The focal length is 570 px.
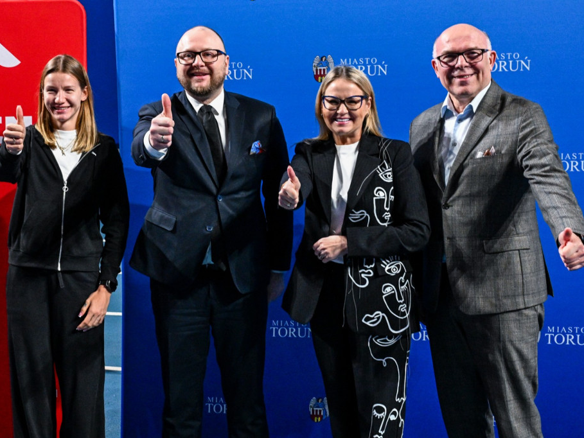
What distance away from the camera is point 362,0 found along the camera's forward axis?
308cm

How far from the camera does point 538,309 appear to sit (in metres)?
2.30

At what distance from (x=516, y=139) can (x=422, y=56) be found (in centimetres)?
103

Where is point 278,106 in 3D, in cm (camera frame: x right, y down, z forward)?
(-8, -63, 321)

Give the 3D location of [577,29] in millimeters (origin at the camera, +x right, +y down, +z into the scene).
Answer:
(1471, -976, 2958)

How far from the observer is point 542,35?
298 cm

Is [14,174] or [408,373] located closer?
[14,174]

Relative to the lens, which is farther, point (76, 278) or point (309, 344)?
point (309, 344)

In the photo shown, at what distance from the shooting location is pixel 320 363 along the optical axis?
7.66ft

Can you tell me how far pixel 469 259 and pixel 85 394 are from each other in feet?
5.72

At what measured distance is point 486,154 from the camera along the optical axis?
2264mm

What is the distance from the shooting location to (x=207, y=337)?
260 centimetres

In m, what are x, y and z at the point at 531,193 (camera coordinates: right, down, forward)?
(0.96, -0.10, 2.31)

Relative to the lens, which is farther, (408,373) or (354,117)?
(408,373)

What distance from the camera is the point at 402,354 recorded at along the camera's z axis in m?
2.27

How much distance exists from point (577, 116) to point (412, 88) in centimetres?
87

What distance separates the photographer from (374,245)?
218cm

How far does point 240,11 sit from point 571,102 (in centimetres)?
183

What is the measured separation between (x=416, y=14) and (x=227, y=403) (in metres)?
2.21

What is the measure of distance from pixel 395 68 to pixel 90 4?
6.11ft

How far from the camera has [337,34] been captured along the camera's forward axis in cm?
311
